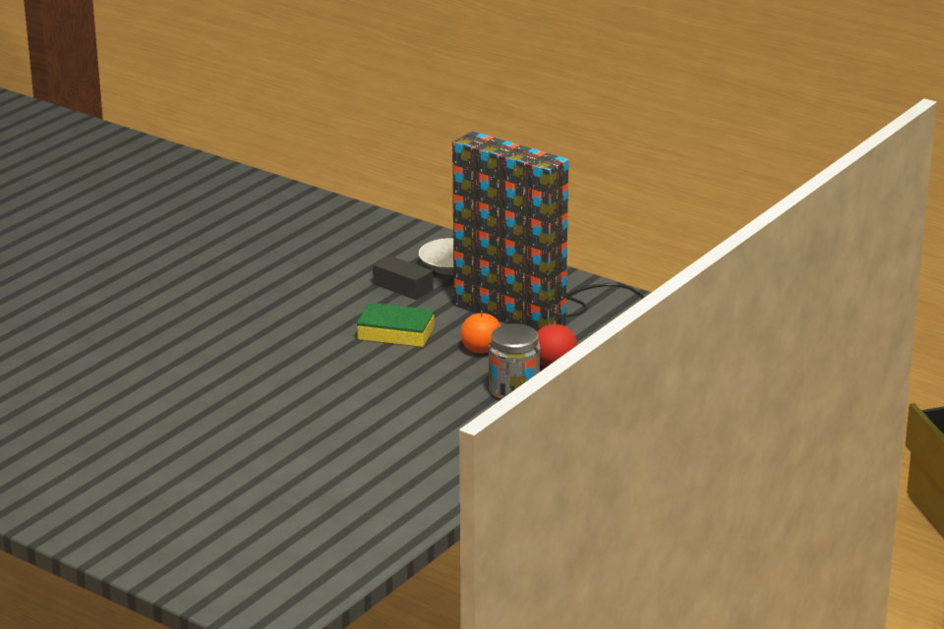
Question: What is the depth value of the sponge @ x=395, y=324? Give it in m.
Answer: About 3.66 m

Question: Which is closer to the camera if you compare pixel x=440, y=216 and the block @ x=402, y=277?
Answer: The block @ x=402, y=277

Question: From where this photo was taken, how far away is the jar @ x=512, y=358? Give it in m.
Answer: About 3.47 m

